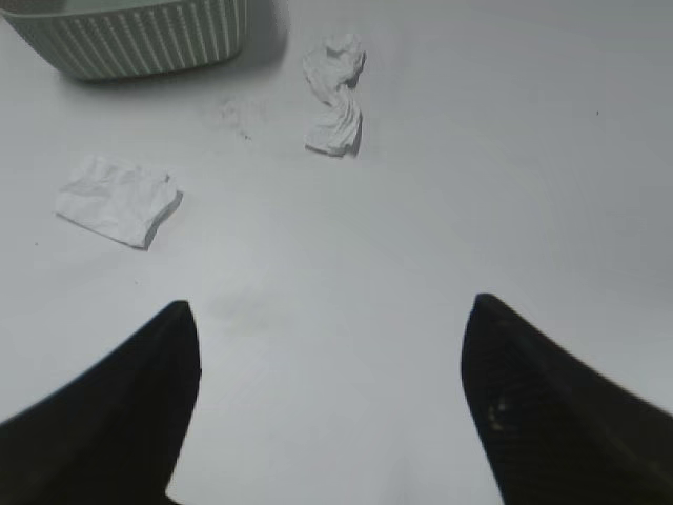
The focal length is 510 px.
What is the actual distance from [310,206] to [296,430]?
17.7 cm

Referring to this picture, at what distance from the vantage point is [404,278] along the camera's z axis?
1.358 ft

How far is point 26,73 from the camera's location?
1.565ft

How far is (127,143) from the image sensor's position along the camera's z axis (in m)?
0.45

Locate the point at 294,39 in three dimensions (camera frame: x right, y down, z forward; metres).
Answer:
(-0.042, -0.188, 0.503)

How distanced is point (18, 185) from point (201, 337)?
20.6 centimetres

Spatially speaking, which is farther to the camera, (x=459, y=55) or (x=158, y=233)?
(x=459, y=55)

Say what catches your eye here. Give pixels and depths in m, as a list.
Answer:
- basket (138, 43): 0.428 m

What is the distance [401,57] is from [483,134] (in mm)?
111

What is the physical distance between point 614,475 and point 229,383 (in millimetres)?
344

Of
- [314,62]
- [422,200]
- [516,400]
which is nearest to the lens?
[516,400]

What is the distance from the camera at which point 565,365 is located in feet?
0.29

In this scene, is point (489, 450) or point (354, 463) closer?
point (489, 450)

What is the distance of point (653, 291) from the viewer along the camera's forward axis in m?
0.42

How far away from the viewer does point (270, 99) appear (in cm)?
47.7

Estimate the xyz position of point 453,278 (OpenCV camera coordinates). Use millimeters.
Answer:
(93, 36, 415)

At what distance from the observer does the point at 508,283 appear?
415 millimetres

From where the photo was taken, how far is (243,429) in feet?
1.20
